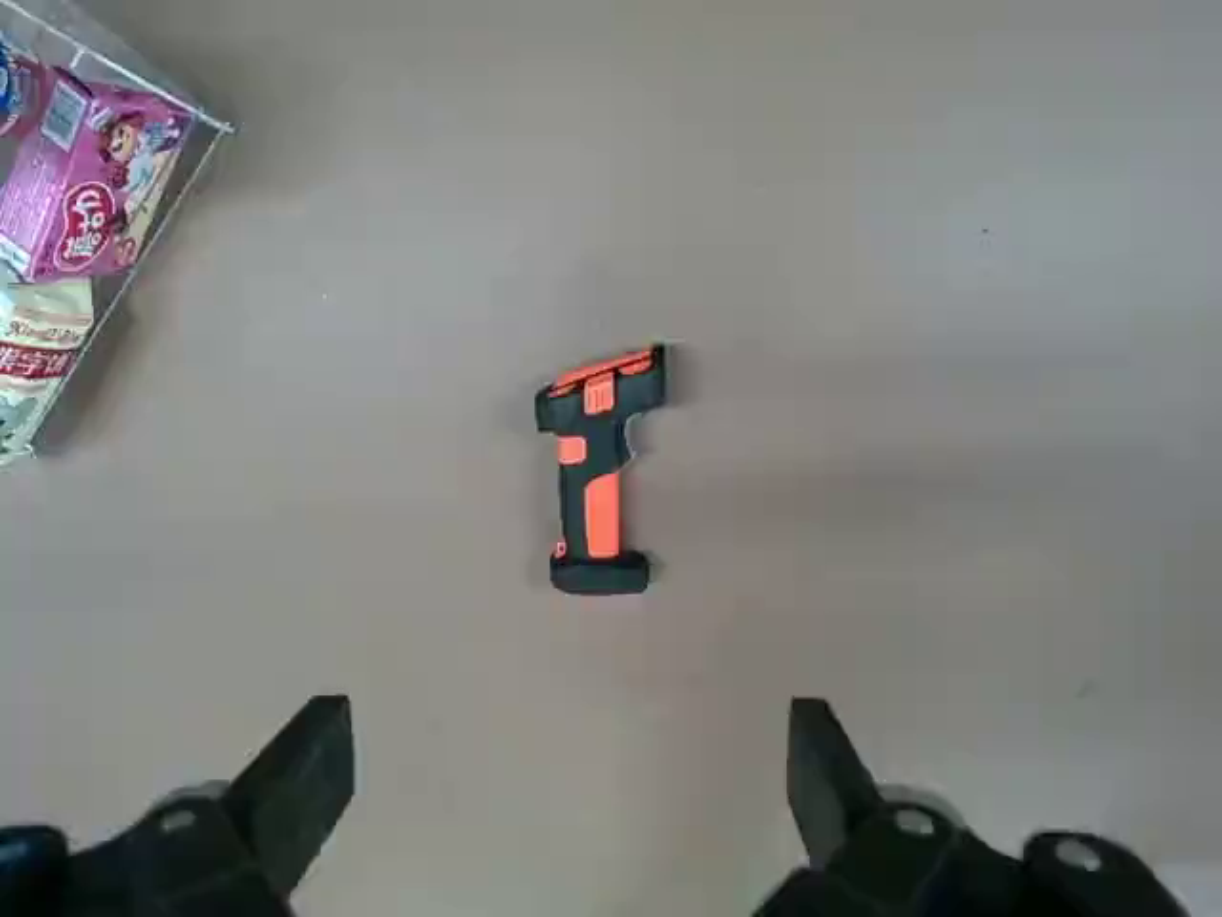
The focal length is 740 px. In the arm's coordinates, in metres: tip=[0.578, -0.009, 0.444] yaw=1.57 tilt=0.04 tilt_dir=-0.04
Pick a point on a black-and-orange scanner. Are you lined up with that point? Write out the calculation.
Black-and-orange scanner: at (602, 467)
Where the gripper would land: (613, 447)
Offset right in the picture: about -0.008 m
Offset up in the picture: about -0.015 m
Picture right, in the arm's axes = (cos(yaw), sin(yaw)) = (cos(1.57), sin(1.57)) = (0.001, 1.000)
Picture up, in the arm's axes = (-sin(yaw), cos(yaw)) = (-1.000, 0.001)
Move = offset right * picture right + offset up * picture up = -0.008 * (0.001, 1.000) + (-0.015) * (-1.000, 0.001) = (0.015, -0.008) m
New position = tip + move = (0.578, -0.009) + (0.015, -0.008) = (0.593, -0.017) m
Distance to move = sqrt(0.015^2 + (-0.008)^2) = 0.017 m
Lined up (within 0.02 m)? 0.017 < 0.02, so yes
